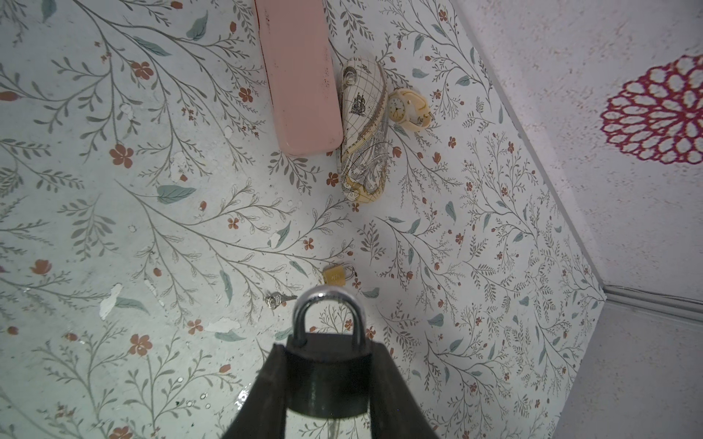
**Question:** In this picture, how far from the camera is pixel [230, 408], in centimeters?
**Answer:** 26.4 cm

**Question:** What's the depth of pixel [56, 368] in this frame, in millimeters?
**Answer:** 207 mm

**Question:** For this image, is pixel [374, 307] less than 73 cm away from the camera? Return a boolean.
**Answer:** True

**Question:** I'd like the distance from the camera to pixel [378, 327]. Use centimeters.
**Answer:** 33.7 cm

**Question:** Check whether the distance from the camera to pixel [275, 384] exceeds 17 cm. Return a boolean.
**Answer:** False

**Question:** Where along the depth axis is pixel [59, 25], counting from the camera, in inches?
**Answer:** 8.0 in

